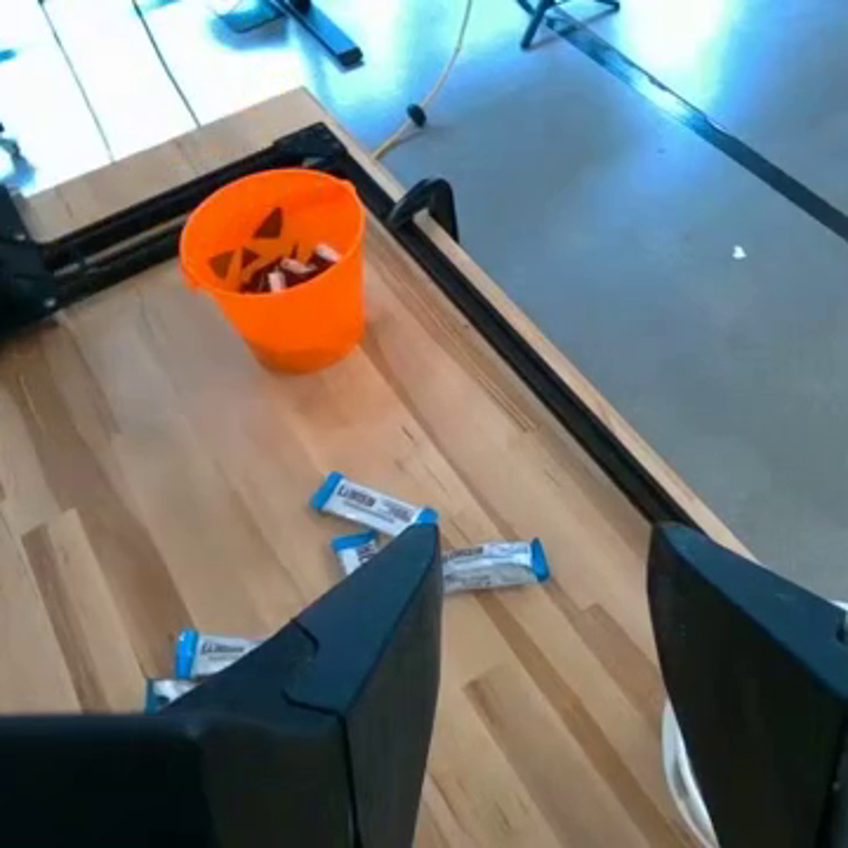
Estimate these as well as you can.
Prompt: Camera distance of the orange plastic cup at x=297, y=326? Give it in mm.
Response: 614

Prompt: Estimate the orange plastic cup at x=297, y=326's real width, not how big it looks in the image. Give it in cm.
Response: 14.1

